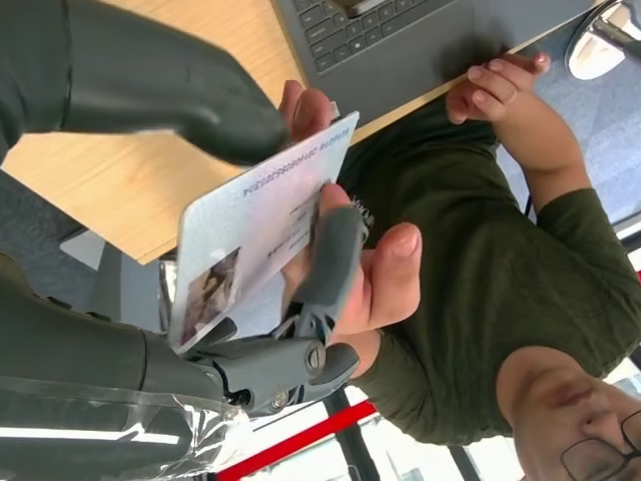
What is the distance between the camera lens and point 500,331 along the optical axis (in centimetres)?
62.4

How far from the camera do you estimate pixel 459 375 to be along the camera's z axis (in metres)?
0.63

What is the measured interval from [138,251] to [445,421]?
513mm

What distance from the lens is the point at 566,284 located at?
0.63 metres

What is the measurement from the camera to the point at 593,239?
2.124 feet

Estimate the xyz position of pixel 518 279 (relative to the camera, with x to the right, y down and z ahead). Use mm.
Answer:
(280, 55, 640)

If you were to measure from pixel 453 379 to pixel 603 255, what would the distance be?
0.27m

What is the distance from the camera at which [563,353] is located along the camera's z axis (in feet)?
1.97

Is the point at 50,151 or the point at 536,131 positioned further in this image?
the point at 536,131

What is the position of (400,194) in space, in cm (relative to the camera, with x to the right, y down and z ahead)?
(13.3, -7.7, 74.7)

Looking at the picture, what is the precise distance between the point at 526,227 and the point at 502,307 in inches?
5.24

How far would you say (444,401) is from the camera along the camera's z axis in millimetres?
637

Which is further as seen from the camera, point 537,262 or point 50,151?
point 537,262

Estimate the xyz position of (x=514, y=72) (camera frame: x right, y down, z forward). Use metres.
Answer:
(0.231, -0.201, 0.541)

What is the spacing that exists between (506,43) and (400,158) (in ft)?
0.87

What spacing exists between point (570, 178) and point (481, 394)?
342 mm

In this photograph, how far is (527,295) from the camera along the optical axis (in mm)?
631

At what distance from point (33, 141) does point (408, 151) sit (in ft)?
1.93

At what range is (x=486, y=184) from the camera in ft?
2.42

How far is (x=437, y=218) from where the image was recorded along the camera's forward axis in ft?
2.32

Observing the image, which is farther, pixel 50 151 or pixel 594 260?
pixel 594 260
